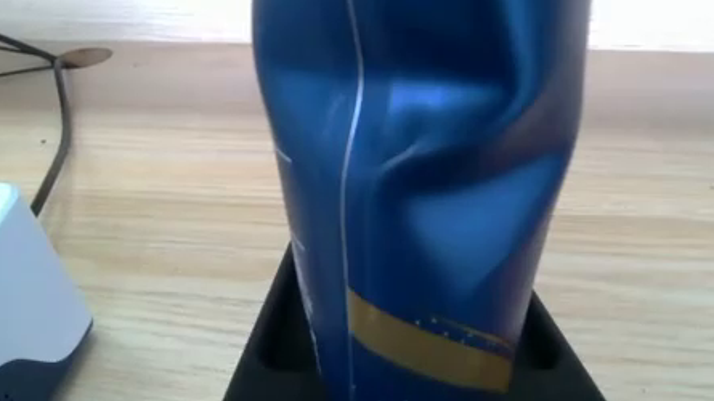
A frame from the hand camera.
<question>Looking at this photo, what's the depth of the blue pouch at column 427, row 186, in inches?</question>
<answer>2.0 inches</answer>
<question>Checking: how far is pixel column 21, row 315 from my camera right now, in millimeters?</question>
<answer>158 millimeters</answer>
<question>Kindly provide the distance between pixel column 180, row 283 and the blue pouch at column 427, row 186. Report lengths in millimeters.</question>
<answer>196 millimeters</answer>
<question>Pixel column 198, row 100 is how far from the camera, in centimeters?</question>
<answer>36.9 centimeters</answer>
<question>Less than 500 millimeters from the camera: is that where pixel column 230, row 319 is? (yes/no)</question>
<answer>yes</answer>
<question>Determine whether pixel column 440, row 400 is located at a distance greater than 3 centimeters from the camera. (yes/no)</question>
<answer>yes</answer>
